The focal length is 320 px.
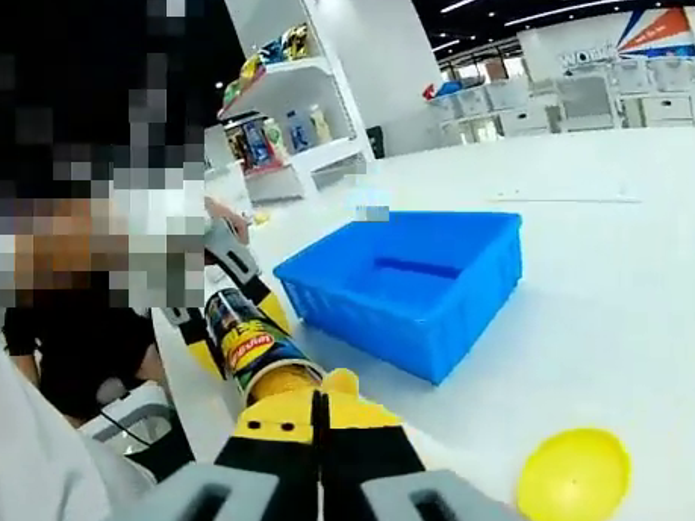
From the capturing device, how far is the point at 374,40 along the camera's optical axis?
2466 millimetres

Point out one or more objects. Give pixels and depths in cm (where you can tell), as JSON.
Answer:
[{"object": "yellow lid", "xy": [571, 480]}, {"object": "table", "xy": [674, 265]}, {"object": "blue box", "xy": [409, 277], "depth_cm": 38.7}]

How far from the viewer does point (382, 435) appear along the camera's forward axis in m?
0.078

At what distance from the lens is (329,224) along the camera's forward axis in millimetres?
746

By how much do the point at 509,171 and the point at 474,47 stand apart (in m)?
6.295

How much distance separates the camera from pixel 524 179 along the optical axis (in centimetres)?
56.0

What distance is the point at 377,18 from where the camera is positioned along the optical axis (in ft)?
8.159

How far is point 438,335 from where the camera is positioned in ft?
0.690

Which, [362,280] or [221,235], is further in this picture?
[362,280]

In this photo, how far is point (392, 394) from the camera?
0.240m

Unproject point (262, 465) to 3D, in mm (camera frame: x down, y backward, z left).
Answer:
(47, -60, 18)

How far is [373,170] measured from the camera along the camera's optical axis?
1252 mm

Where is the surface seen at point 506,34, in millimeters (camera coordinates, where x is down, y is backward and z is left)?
(-4474, -4686, -3341)

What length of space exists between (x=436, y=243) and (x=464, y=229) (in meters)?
0.047

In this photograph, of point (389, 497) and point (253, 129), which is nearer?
point (389, 497)

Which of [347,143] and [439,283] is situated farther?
[347,143]

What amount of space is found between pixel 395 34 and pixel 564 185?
3.056 meters

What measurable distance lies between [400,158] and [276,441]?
1.358 metres
